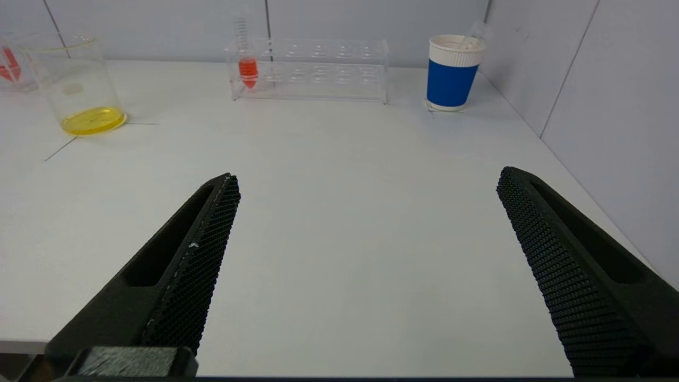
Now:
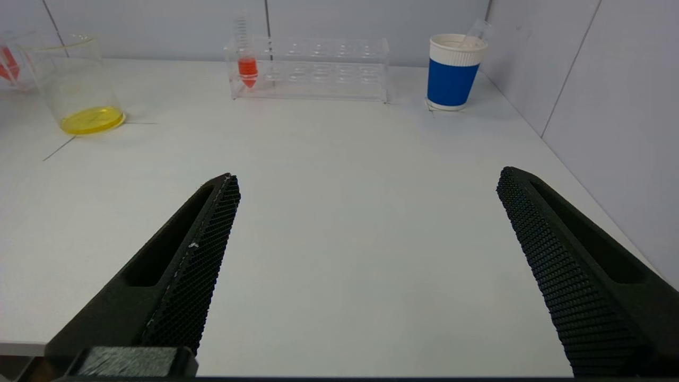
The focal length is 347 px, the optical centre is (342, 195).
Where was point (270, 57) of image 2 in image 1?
[271, 58]
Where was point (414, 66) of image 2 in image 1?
[414, 67]
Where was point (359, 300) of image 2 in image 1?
[359, 298]
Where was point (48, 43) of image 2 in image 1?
[50, 44]
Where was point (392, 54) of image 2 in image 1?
[392, 55]
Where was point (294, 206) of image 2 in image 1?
[294, 206]
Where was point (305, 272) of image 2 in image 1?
[305, 272]
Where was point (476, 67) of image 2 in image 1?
[475, 67]
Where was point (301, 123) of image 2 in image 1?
[301, 124]
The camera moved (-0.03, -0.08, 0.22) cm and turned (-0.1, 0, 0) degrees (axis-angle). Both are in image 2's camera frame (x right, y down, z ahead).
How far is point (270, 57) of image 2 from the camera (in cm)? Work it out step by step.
Same point in image 1: (271, 58)
Lens distortion: small
With the camera's turn undone = (271, 58) rotated by (0.1, 0, 0) degrees = (271, 57)
Parallax in x = 271 − 270 = 1 px, too small to triangulate
Depth by eye ≈ 67.0 cm
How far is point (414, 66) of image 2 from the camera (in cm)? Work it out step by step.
Same point in image 1: (414, 67)
Lens distortion: small
With the camera's turn undone = (414, 67) rotated by (0.1, 0, 0) degrees = (414, 66)
Parallax in x = 414 − 414 = 0 px, too small to triangulate
Depth by eye ≈ 67.6 cm
